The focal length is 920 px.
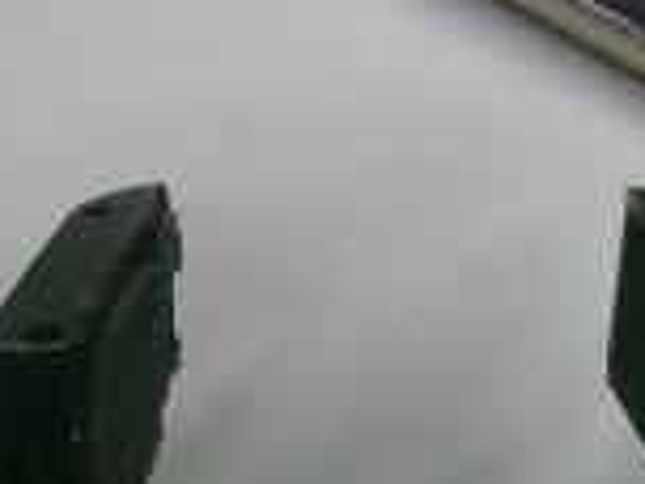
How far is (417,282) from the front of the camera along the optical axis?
13.4 centimetres

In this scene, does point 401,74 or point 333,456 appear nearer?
point 333,456

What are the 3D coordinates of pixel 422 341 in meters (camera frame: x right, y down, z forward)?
(0.014, 0.014, 0.129)

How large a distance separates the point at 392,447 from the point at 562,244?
0.043 metres

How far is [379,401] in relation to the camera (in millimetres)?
124

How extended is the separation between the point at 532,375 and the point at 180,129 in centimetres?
6.3

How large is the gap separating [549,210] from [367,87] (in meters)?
0.035

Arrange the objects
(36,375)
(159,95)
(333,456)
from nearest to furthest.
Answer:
(36,375) → (333,456) → (159,95)

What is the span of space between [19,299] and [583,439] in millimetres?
83

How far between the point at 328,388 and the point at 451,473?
1.9cm

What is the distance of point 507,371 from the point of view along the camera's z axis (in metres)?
0.129

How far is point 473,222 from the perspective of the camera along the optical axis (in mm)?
140

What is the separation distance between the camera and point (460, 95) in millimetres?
152

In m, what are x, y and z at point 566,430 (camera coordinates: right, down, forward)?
(0.033, 0.025, 0.125)

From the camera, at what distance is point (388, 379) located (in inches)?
4.93

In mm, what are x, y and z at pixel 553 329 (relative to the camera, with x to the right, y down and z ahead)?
(33, 12, 133)

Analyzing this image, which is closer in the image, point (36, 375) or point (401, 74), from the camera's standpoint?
point (36, 375)

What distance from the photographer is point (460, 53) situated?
0.157 m

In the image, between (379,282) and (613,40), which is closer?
(379,282)

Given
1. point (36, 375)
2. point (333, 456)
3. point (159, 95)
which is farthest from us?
point (159, 95)

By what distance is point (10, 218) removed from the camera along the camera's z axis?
0.128 meters

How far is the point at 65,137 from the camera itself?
13.6cm
